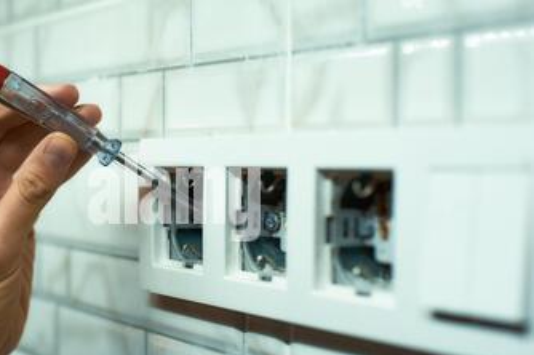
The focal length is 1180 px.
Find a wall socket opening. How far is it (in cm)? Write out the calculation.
Position in the image: (358, 231)
Opposite edges: (355, 171), (363, 296)
Span in the image = √((363 - 355)² + (296 - 171)²) = 125 px
True span ≈ 5.6 cm
Distance from the camera = focal length · true span / span in the image = 1180 · 5.6 / 125 = 52.9 cm
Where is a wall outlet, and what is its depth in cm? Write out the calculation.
Position in the image: (258, 223)
Opposite edges: (256, 168), (261, 280)
Span in the image = √((261 - 256)² + (280 - 168)²) = 112 px
True span ≈ 5.5 cm
Distance from the camera = focal length · true span / span in the image = 1180 · 5.5 / 112 = 57.9 cm
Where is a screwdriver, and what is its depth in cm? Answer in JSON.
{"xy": [59, 120], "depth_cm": 62.1}
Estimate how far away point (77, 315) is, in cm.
75.1
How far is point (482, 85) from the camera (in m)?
0.489
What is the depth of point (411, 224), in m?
0.496
